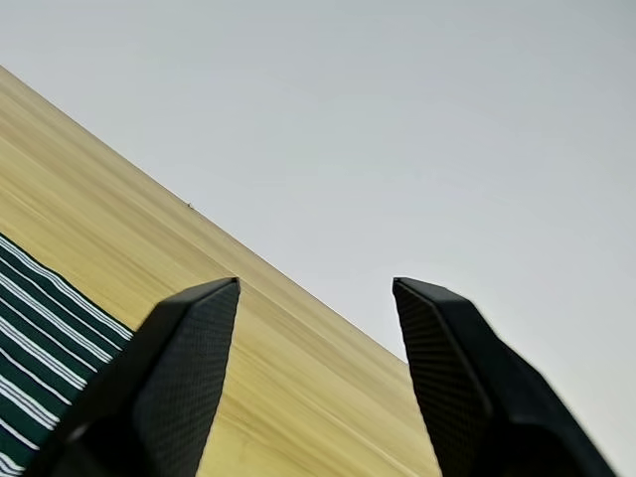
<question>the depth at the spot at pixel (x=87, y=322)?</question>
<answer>11.2 inches</answer>
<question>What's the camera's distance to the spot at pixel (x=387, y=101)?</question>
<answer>26.2 inches</answer>
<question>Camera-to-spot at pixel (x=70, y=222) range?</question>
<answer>15.9 inches</answer>
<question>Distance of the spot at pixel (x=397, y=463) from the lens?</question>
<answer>16.4 inches</answer>
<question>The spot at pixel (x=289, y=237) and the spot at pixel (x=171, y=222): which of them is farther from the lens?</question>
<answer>The spot at pixel (x=289, y=237)</answer>
